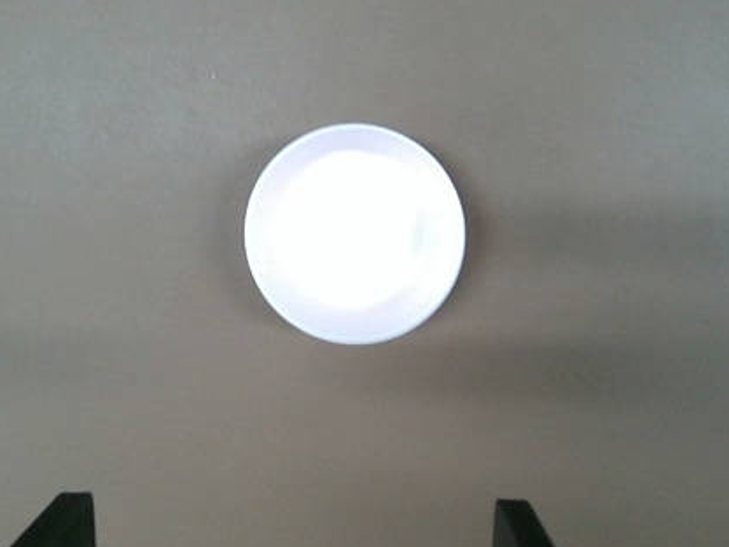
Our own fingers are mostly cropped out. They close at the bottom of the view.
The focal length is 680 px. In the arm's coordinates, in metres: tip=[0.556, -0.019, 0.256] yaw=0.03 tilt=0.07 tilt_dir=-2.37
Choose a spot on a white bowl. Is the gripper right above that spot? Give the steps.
White bowl: at (354, 208)
Going straight down, the gripper lands at: (339, 340)
Gap right in the image ≈ 0.008 m
Gap up in the image ≈ 0.072 m
Image right, in the arm's axes = (cos(yaw), sin(yaw)) = (cos(0.03), sin(0.03)) = (1.000, 0.030)
Image up, in the arm's axes = (-sin(yaw), cos(yaw)) = (-0.030, 1.000)
Move = gap right · image right + gap up · image up = 0.008 · (1.000, 0.030) + 0.072 · (-0.030, 1.000) = (0.006, 0.072) m
Target = tip + move = (0.556, -0.019) + (0.006, 0.072) = (0.562, 0.053) m
Length of the move = √(0.006² + 0.072²) = 0.072 m
Lined up (within 0.02 m)? 0.072 ≥ 0.02, so no
